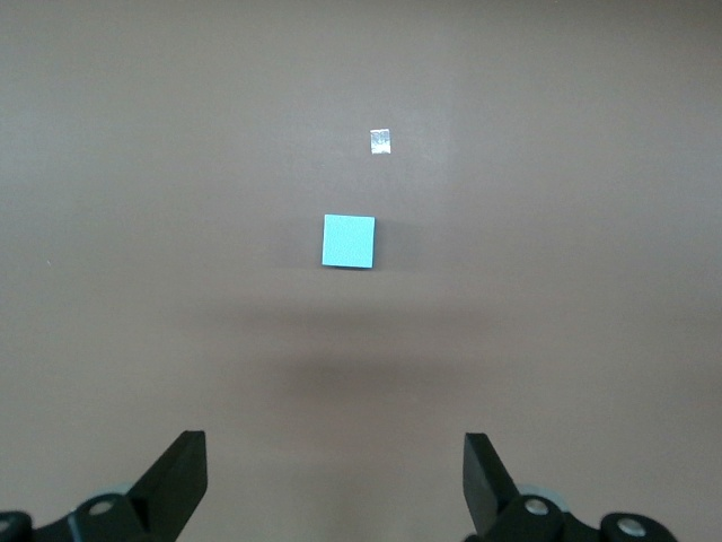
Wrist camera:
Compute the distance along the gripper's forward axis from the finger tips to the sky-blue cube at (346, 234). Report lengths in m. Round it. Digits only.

0.37

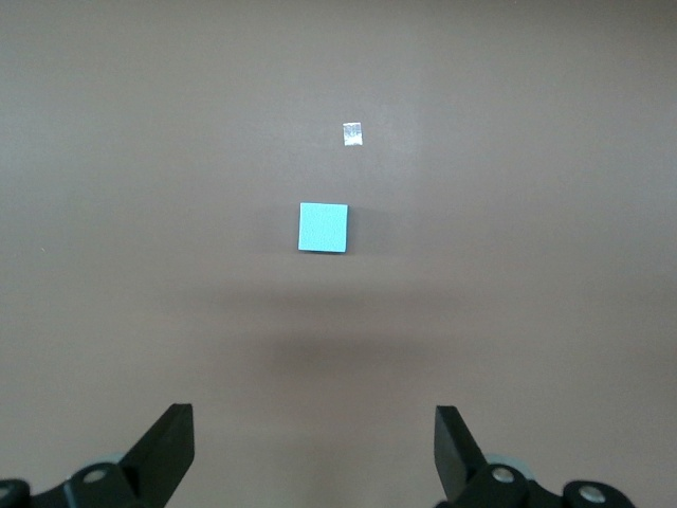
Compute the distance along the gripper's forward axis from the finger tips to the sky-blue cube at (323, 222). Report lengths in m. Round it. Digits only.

0.37

